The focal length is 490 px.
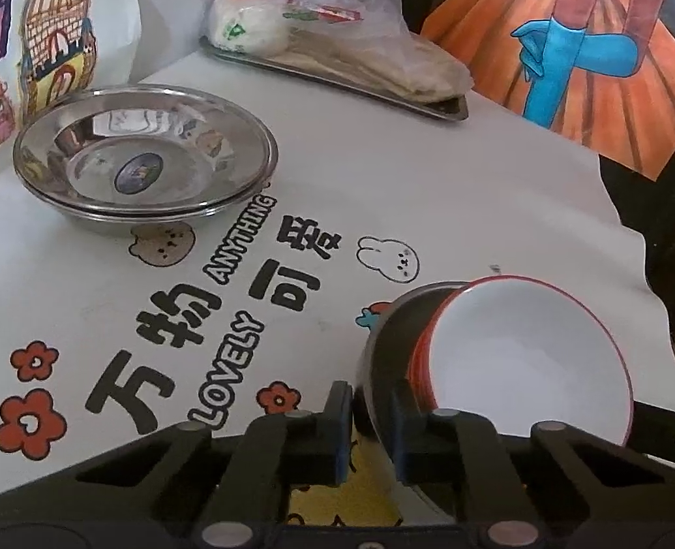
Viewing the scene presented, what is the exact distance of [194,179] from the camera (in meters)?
0.288

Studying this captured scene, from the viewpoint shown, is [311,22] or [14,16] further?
[311,22]

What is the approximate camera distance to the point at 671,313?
926 millimetres

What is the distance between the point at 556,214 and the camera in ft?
1.361

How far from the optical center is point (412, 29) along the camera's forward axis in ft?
2.721

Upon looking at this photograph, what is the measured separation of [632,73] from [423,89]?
0.607 m

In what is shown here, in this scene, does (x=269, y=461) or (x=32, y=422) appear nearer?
(x=269, y=461)

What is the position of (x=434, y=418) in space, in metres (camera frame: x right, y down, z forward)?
(0.022, 0.033, 0.107)

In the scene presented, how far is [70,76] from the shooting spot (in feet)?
0.952

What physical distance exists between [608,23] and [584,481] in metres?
0.958

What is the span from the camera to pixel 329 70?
482 mm

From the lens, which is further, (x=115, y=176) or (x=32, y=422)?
(x=115, y=176)

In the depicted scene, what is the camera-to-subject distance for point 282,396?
8.11 inches

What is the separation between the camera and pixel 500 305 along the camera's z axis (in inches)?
7.29

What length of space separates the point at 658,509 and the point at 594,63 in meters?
0.967

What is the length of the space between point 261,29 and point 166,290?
13.08 inches

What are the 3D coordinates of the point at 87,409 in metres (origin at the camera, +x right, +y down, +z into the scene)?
(-0.101, 0.054, 0.173)

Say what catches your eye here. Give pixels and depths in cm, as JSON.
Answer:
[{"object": "tilted white bowl", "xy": [523, 359], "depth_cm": 18.3}, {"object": "tablecloth", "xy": [40, 282], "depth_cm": 21.0}, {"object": "steel bowl", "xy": [389, 349], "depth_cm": 17.1}]
